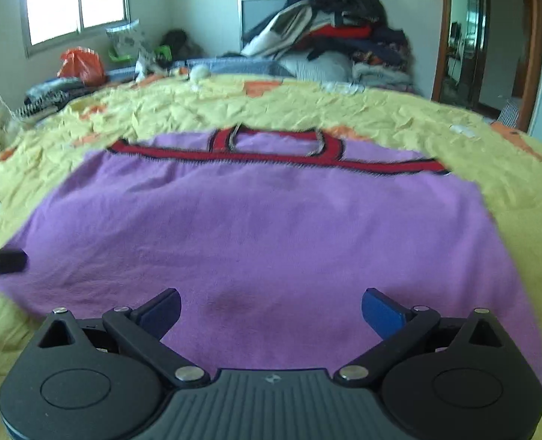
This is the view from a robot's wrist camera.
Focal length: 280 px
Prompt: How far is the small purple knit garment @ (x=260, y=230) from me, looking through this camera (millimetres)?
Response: 222 millimetres

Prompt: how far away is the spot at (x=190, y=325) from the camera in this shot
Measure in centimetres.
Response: 15.8 centimetres

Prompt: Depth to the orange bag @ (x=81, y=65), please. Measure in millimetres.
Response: 1134 millimetres

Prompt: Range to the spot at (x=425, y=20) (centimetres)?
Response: 152.3 centimetres

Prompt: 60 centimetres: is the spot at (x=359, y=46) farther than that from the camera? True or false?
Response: true

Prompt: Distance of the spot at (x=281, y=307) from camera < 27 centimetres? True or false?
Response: true

